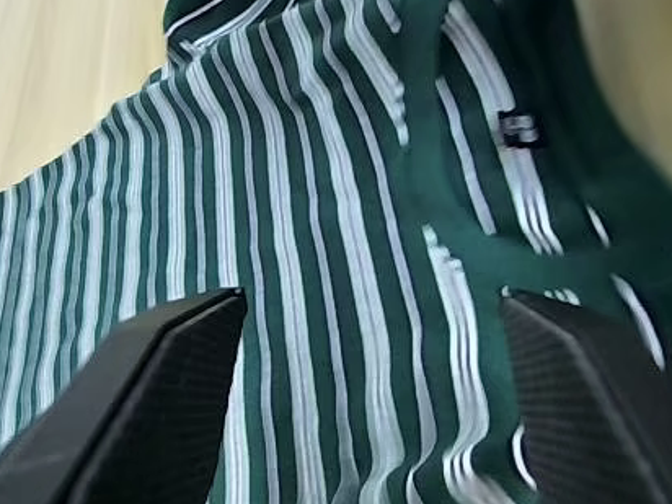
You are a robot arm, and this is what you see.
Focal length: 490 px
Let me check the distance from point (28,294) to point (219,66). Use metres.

The distance is about 0.198 metres.

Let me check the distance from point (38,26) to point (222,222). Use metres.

The distance is about 0.355 metres.

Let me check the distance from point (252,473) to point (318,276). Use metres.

The distance is about 0.082 metres.

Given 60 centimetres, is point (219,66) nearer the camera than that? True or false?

True.

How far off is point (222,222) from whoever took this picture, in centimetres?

24.8 centimetres from the camera.

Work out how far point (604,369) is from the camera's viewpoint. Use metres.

0.062 metres.

